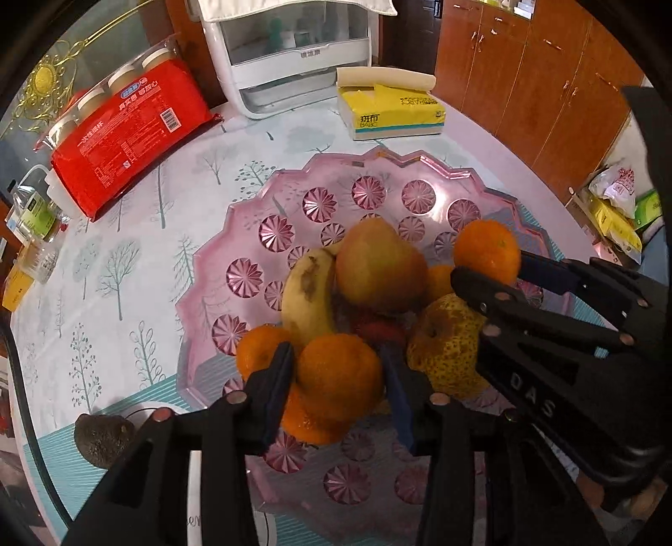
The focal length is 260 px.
In camera coordinates, the speckled pear at pixel 444,348 has a depth of 5.3 in.
The distance from the yellow tissue pack at pixel 395,114 to the surface at 218,337 is 12.7 in.
The distance between the lens and the apple at pixel 378,269 is 6.0 in.
